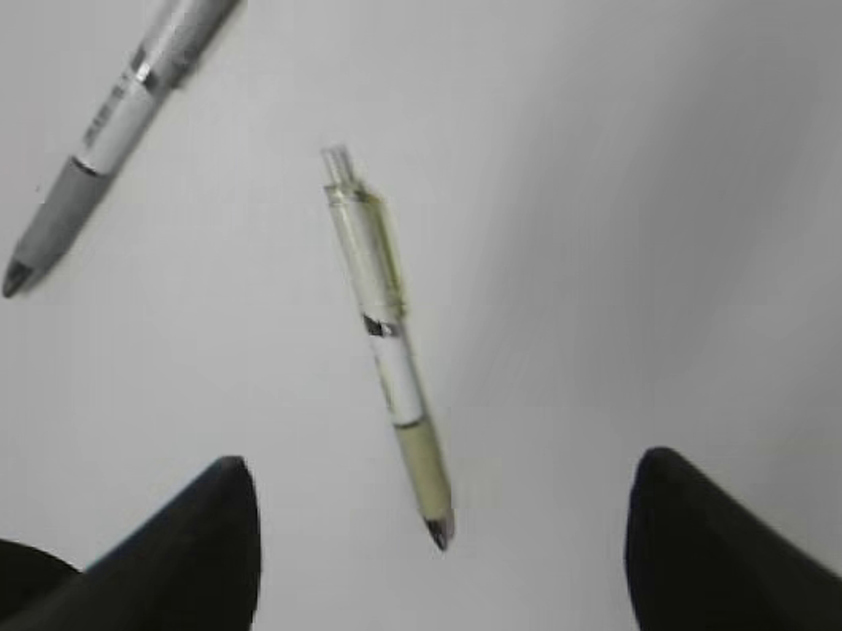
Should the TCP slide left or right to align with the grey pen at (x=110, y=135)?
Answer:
Left
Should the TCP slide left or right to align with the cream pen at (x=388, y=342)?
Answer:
Left
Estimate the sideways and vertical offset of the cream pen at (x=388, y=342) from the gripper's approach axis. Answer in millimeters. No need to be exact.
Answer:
17 millimeters left and 31 millimeters down
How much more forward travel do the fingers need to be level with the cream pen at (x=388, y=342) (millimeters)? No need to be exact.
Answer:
About 137 millimeters
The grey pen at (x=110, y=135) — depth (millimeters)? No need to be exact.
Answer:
About 233 millimeters
